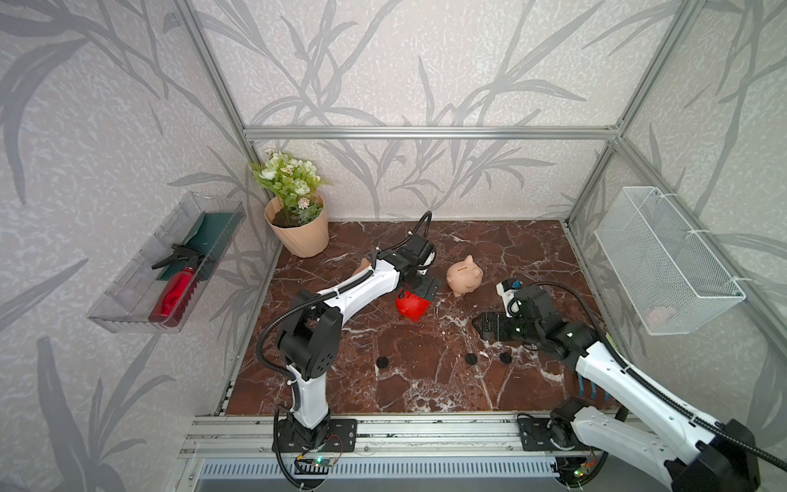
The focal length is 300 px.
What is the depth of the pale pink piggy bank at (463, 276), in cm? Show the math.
Edge pixels: (448, 287), (478, 265)
Physical size ≈ 12.0 cm
Size in the image = sqrt((478 - 448)^2 + (287 - 265)^2) = 37 px
Distance = focal length * physical size / size in the image = 300 * 12.0 / 37 = 97.3 cm
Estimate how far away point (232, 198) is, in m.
0.95
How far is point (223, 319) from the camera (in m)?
0.90
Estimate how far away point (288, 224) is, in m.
1.06
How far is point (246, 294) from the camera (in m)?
1.02
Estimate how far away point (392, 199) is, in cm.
119.6
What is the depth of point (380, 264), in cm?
63.2
